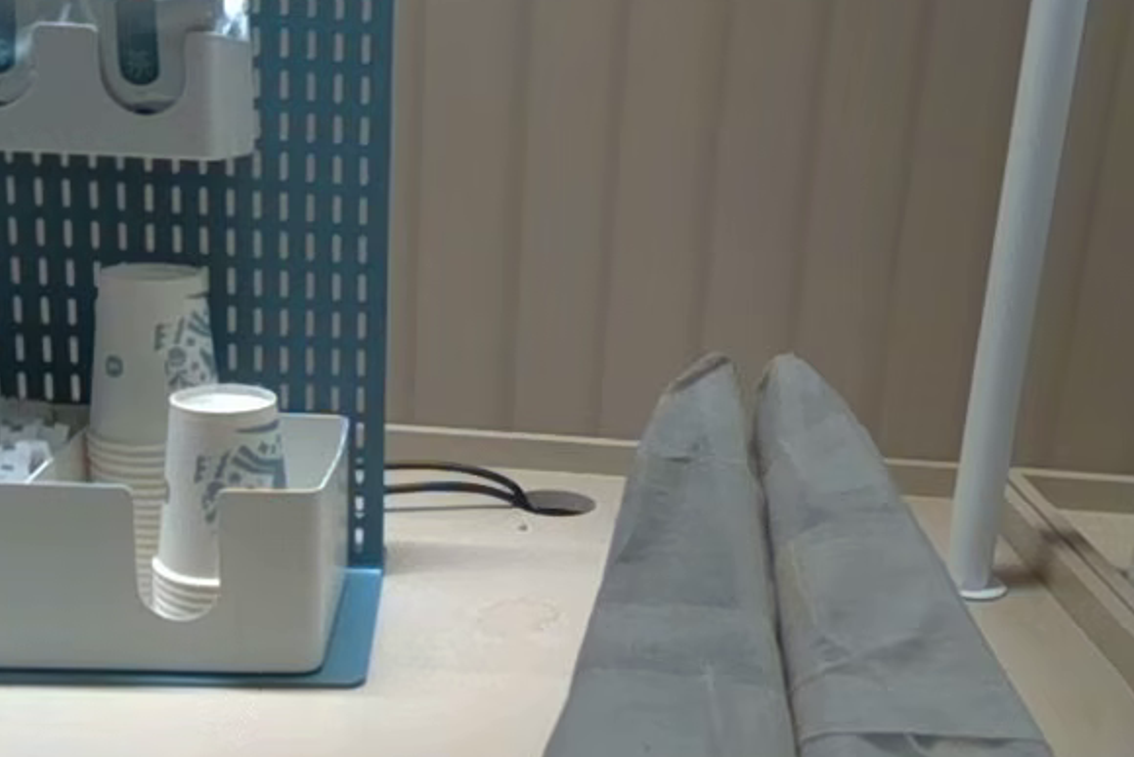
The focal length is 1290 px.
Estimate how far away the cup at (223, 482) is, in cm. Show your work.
Physical size ≈ 5.3 cm
Endpoints: (167, 478), (280, 486)
Size in the image = √((280 - 167)² + (486 - 478)²) = 113 px
Depth = focal length × physical size / size in the image = 1290 × 5.3 / 113 = 60.5 cm
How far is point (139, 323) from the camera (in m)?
0.66
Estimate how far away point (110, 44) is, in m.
0.59
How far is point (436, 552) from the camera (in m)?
0.85
